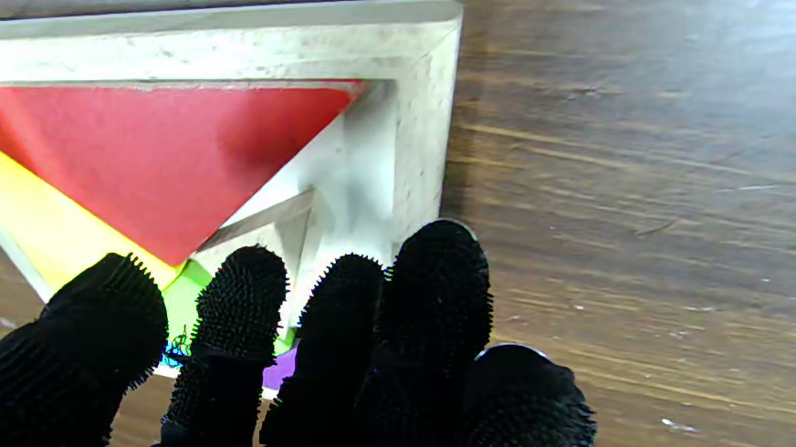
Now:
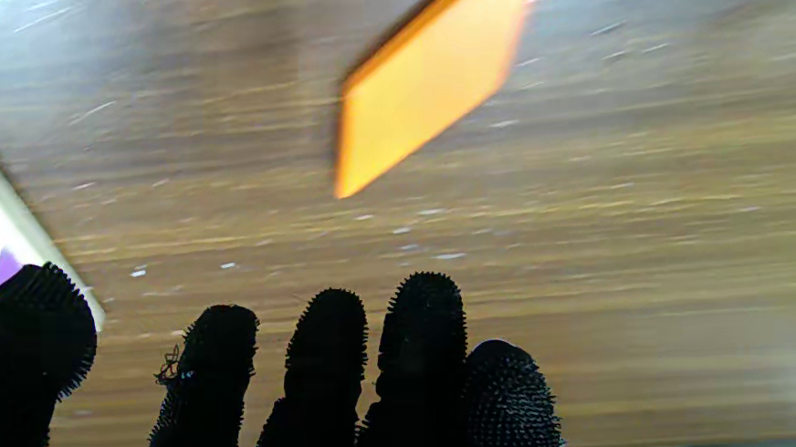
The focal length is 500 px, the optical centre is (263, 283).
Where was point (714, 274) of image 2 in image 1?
out of view
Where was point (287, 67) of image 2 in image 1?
out of view
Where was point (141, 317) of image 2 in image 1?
hidden
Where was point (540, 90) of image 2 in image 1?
out of view
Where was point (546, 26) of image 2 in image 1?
out of view
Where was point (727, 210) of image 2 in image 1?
out of view
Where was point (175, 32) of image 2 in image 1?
out of view
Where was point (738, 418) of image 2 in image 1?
out of view
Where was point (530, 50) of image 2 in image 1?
out of view
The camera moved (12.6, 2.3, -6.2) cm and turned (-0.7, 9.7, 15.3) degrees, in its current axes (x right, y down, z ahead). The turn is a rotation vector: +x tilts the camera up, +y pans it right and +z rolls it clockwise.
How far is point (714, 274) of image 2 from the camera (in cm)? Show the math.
Match in image 1: out of view, so can't triangulate
Depth ≈ 25.6 cm
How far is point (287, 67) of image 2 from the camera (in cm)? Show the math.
Match in image 1: out of view, so can't triangulate
Depth ≈ 16.8 cm
